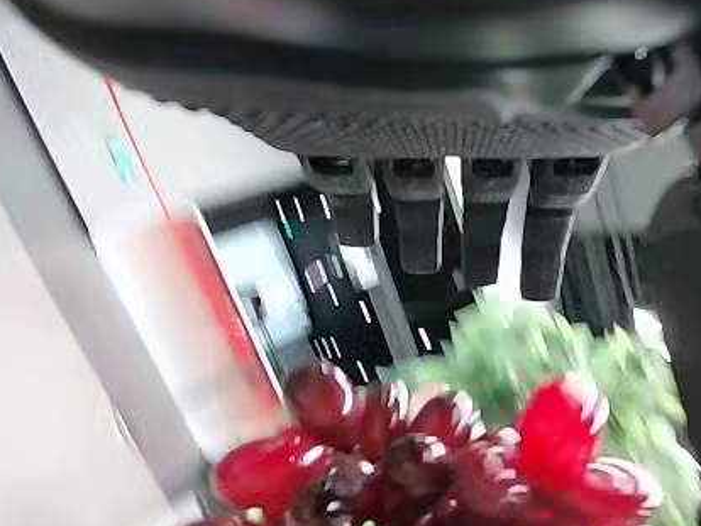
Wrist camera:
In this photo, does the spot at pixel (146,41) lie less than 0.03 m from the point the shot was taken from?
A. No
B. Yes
A
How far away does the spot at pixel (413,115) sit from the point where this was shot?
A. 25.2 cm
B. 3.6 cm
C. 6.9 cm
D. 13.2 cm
C
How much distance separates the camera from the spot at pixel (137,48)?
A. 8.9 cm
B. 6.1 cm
B
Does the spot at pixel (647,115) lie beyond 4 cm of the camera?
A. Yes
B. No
A
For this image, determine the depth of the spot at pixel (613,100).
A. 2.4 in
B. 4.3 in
A
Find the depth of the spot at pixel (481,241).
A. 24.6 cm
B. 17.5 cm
B
